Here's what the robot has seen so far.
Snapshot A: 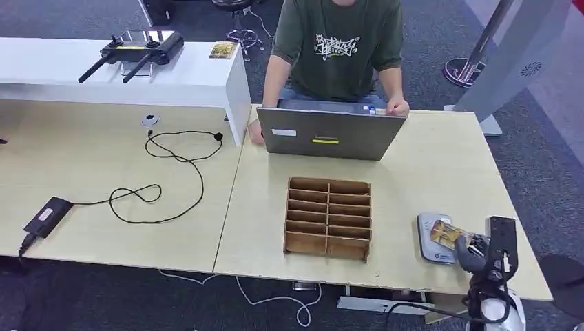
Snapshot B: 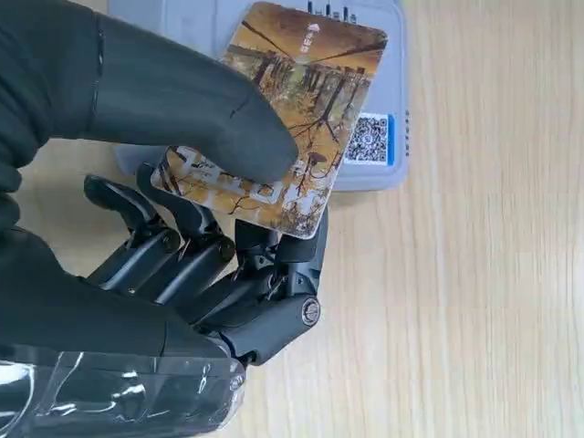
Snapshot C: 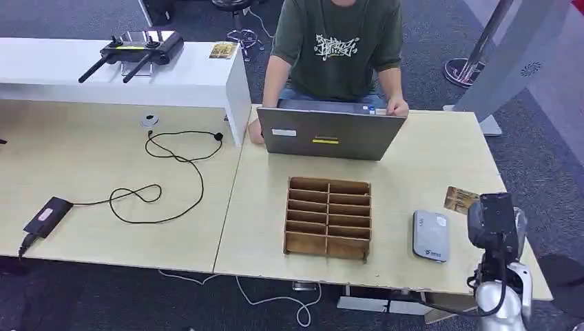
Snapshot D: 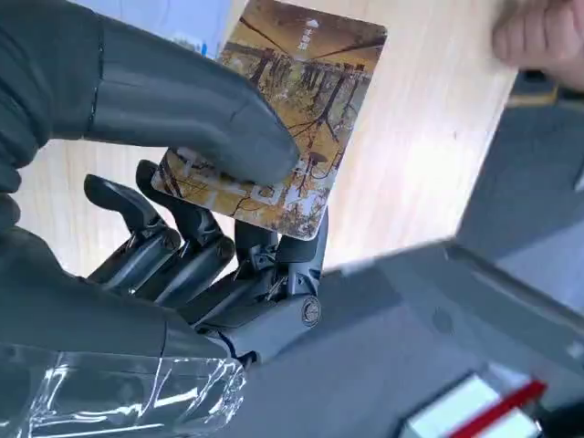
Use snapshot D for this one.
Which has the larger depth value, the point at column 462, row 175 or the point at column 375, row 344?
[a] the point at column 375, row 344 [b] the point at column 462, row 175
[a] the point at column 375, row 344

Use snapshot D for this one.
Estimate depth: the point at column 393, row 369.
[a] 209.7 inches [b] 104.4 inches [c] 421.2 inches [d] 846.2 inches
[b] 104.4 inches

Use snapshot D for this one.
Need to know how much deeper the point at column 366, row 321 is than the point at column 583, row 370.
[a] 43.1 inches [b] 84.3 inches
[a] 43.1 inches

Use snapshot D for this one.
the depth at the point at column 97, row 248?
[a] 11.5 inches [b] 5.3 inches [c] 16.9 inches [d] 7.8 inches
[a] 11.5 inches

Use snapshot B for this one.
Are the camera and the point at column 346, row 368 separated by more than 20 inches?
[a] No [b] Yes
[a] No

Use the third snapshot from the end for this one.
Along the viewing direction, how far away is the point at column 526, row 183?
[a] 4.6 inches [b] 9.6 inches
[b] 9.6 inches

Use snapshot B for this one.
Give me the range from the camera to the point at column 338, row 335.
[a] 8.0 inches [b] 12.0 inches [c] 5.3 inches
[a] 8.0 inches

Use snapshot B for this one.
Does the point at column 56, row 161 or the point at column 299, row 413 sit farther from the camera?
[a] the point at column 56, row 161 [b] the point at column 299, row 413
[b] the point at column 299, row 413

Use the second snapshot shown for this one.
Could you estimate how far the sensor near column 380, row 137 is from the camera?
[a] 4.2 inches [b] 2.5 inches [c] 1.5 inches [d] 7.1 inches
[d] 7.1 inches

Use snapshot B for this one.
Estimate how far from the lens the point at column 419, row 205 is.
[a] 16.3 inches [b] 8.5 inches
[b] 8.5 inches

